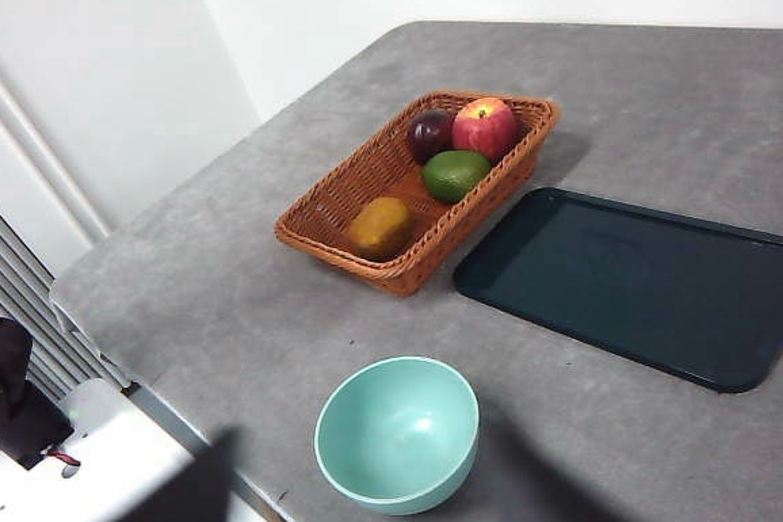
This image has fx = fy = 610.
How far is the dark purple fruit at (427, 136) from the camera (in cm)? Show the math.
Actual size ≈ 5.1 cm
Opposite edges: (407, 134), (450, 140)
Size in the image = √((450 - 407)² + (140 - 134)²) = 43 px
Distance = focal length × actual size / size in the image = 610 × 5.1 / 43 = 72.3 cm
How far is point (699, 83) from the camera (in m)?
0.692
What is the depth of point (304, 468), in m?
0.494
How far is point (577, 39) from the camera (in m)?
0.856
